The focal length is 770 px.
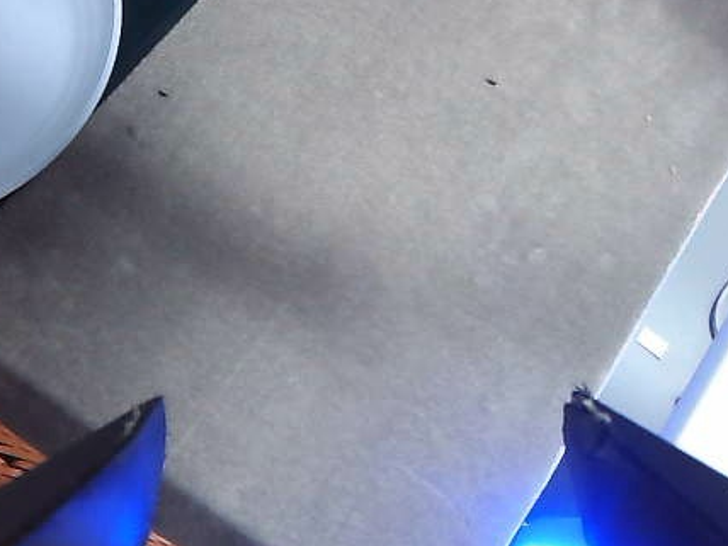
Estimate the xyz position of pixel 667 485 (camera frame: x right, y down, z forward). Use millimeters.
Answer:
(32, 23, 83)

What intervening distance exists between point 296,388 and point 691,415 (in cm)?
18.7

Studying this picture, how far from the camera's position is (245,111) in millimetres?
382

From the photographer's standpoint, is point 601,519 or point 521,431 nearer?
point 601,519

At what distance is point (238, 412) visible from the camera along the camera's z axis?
34.9cm

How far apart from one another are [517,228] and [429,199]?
0.047 metres

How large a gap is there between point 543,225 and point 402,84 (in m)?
0.102

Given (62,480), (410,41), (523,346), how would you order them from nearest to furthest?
1. (62,480)
2. (523,346)
3. (410,41)

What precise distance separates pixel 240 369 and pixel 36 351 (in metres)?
0.090

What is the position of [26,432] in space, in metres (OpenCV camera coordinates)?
(-0.146, 0.069, 0.338)

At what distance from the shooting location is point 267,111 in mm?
383

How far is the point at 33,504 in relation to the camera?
7.6 centimetres

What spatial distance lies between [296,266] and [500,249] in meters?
0.101

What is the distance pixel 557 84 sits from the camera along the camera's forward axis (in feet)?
1.333

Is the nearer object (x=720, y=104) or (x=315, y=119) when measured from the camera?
(x=315, y=119)

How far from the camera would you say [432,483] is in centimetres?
35.2

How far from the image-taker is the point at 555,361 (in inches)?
14.64

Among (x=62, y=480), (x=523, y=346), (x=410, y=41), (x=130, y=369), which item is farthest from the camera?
(x=410, y=41)

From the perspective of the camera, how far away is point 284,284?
1.197ft

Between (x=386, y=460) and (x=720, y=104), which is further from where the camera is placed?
(x=720, y=104)

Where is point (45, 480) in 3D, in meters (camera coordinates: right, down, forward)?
(-0.034, 0.022, 0.082)

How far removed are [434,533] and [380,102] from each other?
0.209 meters

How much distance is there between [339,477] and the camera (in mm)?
348
